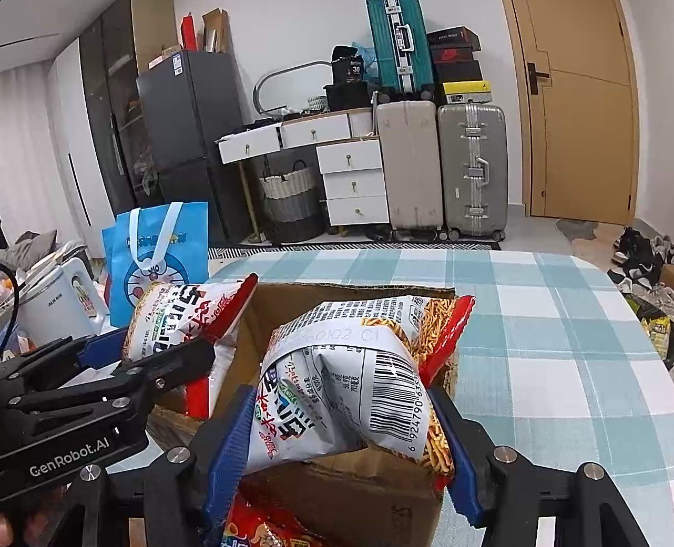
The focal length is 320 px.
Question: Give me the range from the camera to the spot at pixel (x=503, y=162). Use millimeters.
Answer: Looks like 1651 millimeters.

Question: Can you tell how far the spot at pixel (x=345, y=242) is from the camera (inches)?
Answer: I'd say 86.0 inches.

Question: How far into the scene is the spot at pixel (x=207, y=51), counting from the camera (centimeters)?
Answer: Close to 222.6 centimeters.

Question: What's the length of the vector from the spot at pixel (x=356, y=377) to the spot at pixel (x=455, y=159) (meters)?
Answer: It's about 1.928 meters.

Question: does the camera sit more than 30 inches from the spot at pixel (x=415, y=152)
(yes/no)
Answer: Yes

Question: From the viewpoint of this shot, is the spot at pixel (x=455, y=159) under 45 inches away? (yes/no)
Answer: No

